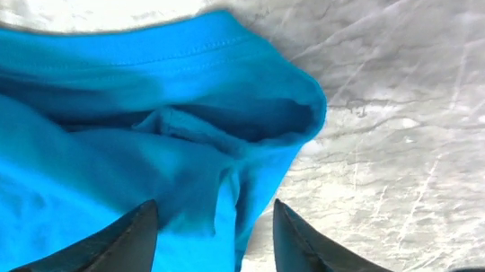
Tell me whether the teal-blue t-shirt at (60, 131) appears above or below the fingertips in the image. above
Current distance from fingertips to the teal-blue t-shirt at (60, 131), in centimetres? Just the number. 8.4
